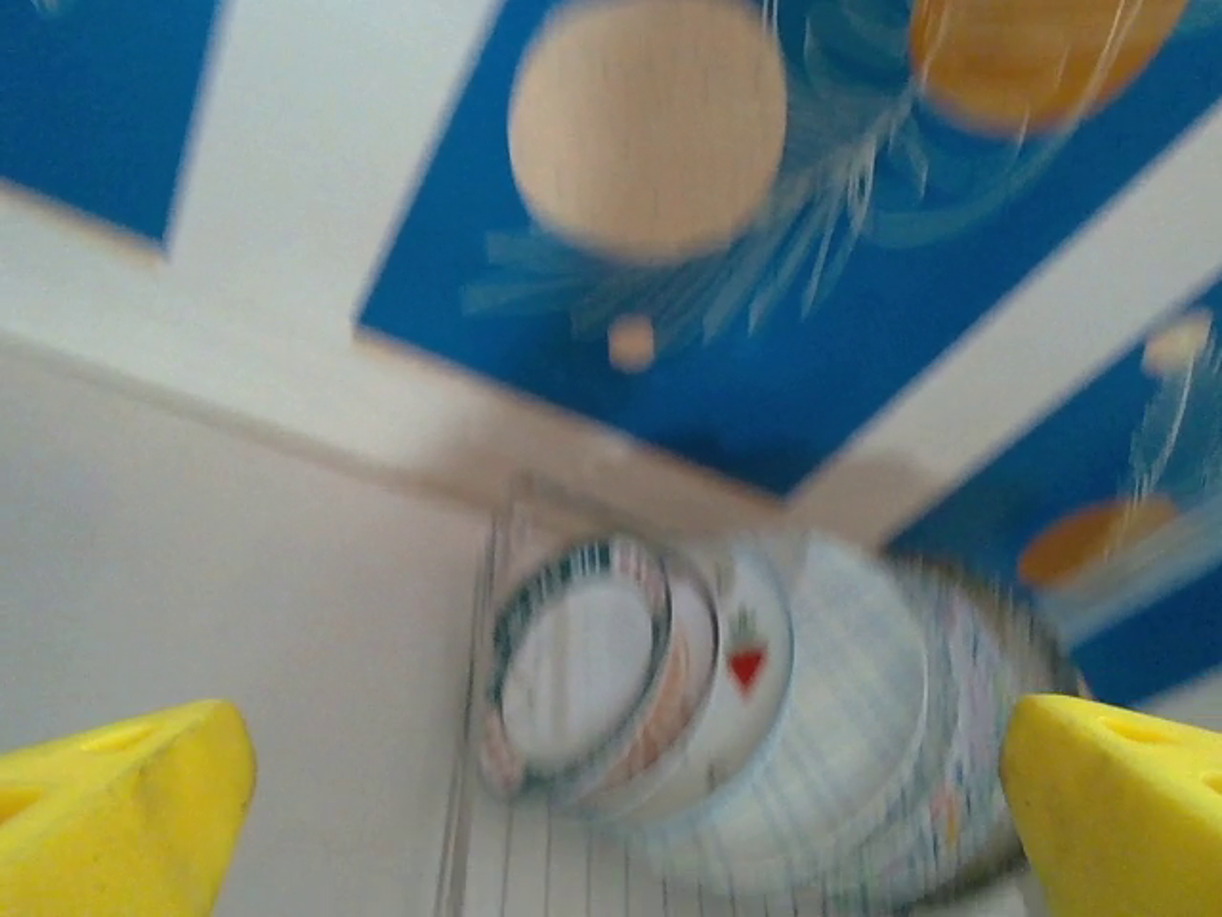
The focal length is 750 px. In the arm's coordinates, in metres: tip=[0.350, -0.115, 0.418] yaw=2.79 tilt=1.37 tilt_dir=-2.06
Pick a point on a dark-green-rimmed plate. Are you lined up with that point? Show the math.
Dark-green-rimmed plate: pixel (573, 679)
Spot straight below the gripper: below the image
Gap right in the image ~ 0.156 m
Gap up in the image ~ 0.235 m
Image right, in the arm's axes = (cos(yaw), sin(yaw)) = (cos(2.79), sin(2.79)) = (-0.939, 0.344)
Image up, in the arm's axes = (-sin(yaw), cos(yaw)) = (-0.344, -0.939)
Move = gap right * image right + gap up * image up = 0.156 * (-0.939, 0.344) + 0.235 * (-0.344, -0.939) = (-0.227, -0.167) m
Target = tip + move = (0.350, -0.115) + (-0.227, -0.167) = (0.123, -0.282) m
Length of the move = sqrt((-0.227)**2 + (-0.167)**2) = 0.282 m
Lined up (within 0.02 m)? 0.282 >= 0.02, so no
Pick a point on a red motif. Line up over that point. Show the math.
Red motif: pixel (751, 665)
Spot straight below the gripper: below the image
Gap right in the image ~ 0.242 m
Gap up in the image ~ 0.232 m
Image right, in the arm's axes = (cos(yaw), sin(yaw)) = (cos(2.79), sin(2.79)) = (-0.939, 0.344)
Image up, in the arm's axes = (-sin(yaw), cos(yaw)) = (-0.344, -0.939)
Move = gap right * image right + gap up * image up = 0.242 * (-0.939, 0.344) + 0.232 * (-0.344, -0.939) = (-0.307, -0.135) m
Target = tip + move = (0.350, -0.115) + (-0.307, -0.135) = (0.043, -0.250) m
Length of the move = sqrt((-0.307)**2 + (-0.135)**2) = 0.335 m
Already lined up (within 0.02 m)? 0.335 >= 0.02, so no
